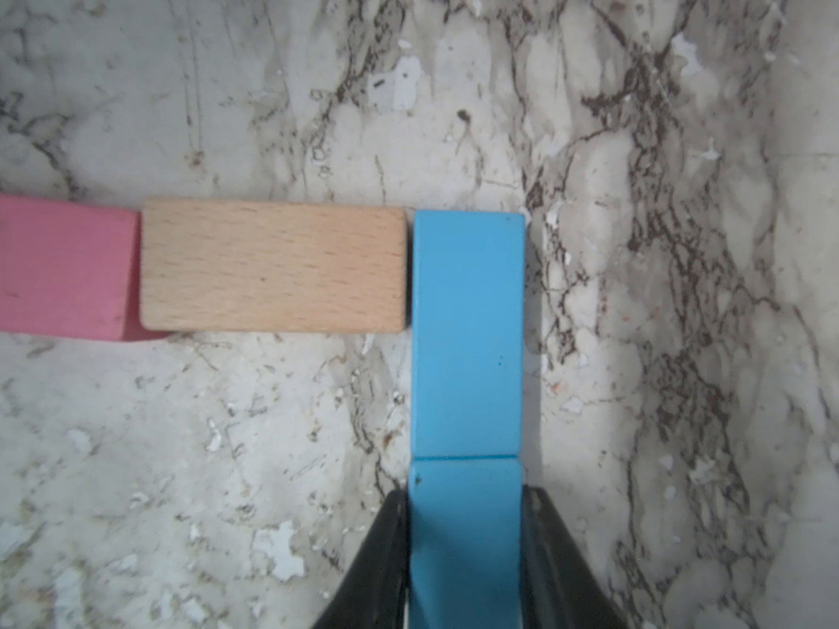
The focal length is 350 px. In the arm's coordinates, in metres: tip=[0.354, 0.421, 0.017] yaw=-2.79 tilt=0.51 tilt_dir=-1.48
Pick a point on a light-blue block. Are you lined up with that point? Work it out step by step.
Light-blue block: at (463, 492)
Spot straight below the gripper: (459, 513)
Gap right in the picture ~ 0.000 m
Gap up in the picture ~ 0.009 m
Picture right, in the arm's axes = (cos(yaw), sin(yaw)) = (cos(-2.79), sin(-2.79)) = (-0.939, -0.344)
Picture up, in the arm's axes = (-sin(yaw), cos(yaw)) = (0.344, -0.939)
Move = gap right * picture right + gap up * picture up = 0.000 * (-0.939, -0.344) + 0.009 * (0.344, -0.939) = (0.003, -0.008) m
Goal = tip + move = (0.354, 0.421) + (0.003, -0.008) = (0.357, 0.413) m
Distance to move = sqrt(0.003**2 + (-0.008)**2) = 0.009 m
Lined up (within 0.02 m)? 0.009 < 0.02, so yes
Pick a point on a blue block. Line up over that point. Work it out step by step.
Blue block: at (467, 245)
Spot straight below the gripper: (459, 513)
Gap right in the picture ~ 0.001 m
Gap up in the picture ~ 0.066 m
Picture right, in the arm's axes = (cos(yaw), sin(yaw)) = (cos(-2.79), sin(-2.79)) = (-0.939, -0.344)
Picture up, in the arm's axes = (-sin(yaw), cos(yaw)) = (0.344, -0.939)
Move = gap right * picture right + gap up * picture up = 0.001 * (-0.939, -0.344) + 0.066 * (0.344, -0.939) = (0.022, -0.062) m
Goal = tip + move = (0.354, 0.421) + (0.022, -0.062) = (0.376, 0.359) m
Distance to move = sqrt(0.022**2 + (-0.062)**2) = 0.066 m
Already lined up (within 0.02 m)? 0.066 >= 0.02, so no
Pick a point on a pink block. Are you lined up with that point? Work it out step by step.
Pink block: at (44, 258)
Spot straight below the gripper: (459, 513)
Gap right in the picture ~ -0.094 m
Gap up in the picture ~ 0.061 m
Picture right, in the arm's axes = (cos(yaw), sin(yaw)) = (cos(-2.79), sin(-2.79)) = (-0.939, -0.344)
Picture up, in the arm's axes = (-sin(yaw), cos(yaw)) = (0.344, -0.939)
Move = gap right * picture right + gap up * picture up = -0.094 * (-0.939, -0.344) + 0.061 * (0.344, -0.939) = (0.109, -0.025) m
Goal = tip + move = (0.354, 0.421) + (0.109, -0.025) = (0.463, 0.396) m
Distance to move = sqrt(0.109**2 + (-0.025)**2) = 0.112 m
Lined up (within 0.02 m)? 0.112 >= 0.02, so no
